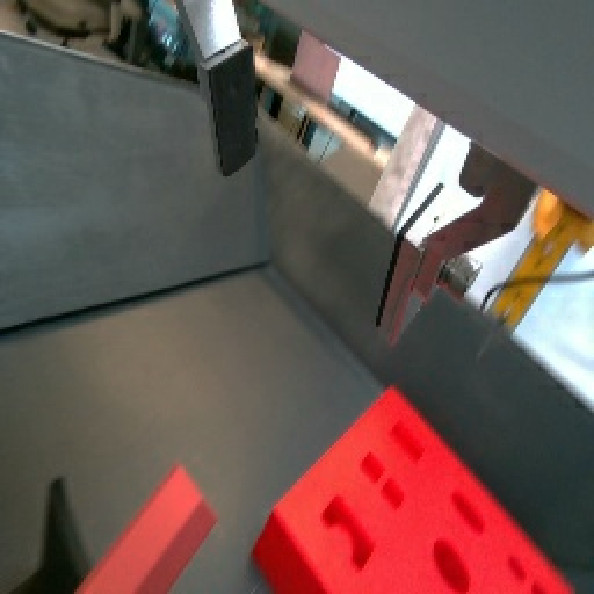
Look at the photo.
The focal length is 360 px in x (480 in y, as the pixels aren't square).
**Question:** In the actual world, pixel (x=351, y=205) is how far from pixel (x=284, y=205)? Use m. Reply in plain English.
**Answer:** The straight-line distance between pixel (x=351, y=205) and pixel (x=284, y=205) is 0.116 m.

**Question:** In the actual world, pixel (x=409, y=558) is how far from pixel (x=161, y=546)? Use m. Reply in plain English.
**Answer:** The straight-line distance between pixel (x=409, y=558) and pixel (x=161, y=546) is 0.217 m.

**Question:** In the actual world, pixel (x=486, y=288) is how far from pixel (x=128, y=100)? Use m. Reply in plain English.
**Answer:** The straight-line distance between pixel (x=486, y=288) and pixel (x=128, y=100) is 0.527 m.

